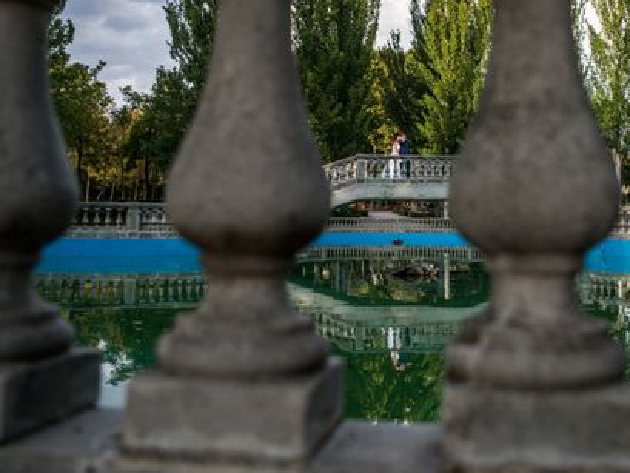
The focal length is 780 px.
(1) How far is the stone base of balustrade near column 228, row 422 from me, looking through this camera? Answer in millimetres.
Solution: 697
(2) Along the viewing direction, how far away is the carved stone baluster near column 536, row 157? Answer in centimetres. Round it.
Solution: 69
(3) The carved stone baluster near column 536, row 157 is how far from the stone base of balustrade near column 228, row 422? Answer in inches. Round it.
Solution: 14
